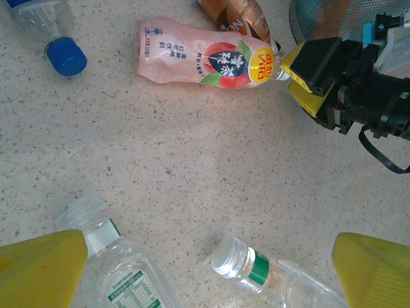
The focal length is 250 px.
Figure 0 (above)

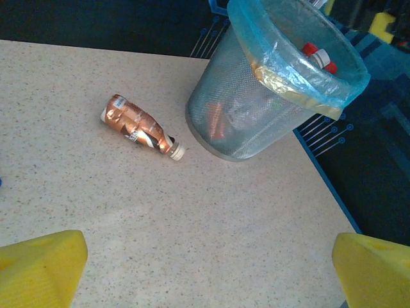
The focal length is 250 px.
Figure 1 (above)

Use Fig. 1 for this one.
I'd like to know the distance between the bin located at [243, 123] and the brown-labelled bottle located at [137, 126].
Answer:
distance from the bin located at [243, 123] to the brown-labelled bottle located at [137, 126] is roughly 0.192m
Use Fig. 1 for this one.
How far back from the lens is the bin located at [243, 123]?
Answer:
The bin located at [243, 123] appears at a camera distance of 0.466m.
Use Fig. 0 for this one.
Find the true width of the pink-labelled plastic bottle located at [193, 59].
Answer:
The width of the pink-labelled plastic bottle located at [193, 59] is 0.059m.
